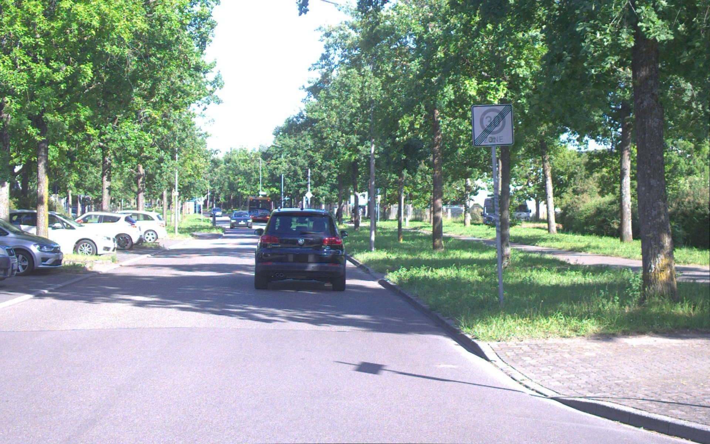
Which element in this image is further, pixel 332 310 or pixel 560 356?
pixel 332 310

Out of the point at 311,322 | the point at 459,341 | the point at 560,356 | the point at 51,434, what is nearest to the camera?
the point at 51,434

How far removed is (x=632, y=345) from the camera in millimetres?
14424

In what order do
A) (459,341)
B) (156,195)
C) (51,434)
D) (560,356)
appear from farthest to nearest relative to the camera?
1. (156,195)
2. (459,341)
3. (560,356)
4. (51,434)

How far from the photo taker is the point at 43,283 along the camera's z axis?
27.7m

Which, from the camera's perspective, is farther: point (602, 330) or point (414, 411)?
point (602, 330)

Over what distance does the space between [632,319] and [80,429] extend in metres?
8.28

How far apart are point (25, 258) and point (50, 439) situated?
714 inches

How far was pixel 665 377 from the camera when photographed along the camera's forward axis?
12.1 meters

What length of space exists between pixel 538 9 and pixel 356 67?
25.3m

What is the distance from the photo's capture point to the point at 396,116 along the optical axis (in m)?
44.0

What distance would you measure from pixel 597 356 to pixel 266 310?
7.74 metres

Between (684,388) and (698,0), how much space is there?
19.7 feet

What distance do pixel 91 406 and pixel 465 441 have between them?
317cm

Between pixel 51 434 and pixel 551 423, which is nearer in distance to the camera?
pixel 51 434

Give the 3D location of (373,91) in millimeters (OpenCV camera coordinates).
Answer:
(676, -4031, 40978)

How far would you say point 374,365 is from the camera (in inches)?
533

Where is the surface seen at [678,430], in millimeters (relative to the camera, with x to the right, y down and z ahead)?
(2428, 1578, 9442)

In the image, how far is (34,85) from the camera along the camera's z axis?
28.9 meters

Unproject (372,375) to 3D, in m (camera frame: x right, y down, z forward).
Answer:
(0.19, 1.55, 12.57)

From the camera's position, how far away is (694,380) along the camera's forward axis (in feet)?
39.0

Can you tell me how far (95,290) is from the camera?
84.1 ft

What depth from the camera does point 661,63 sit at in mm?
16533
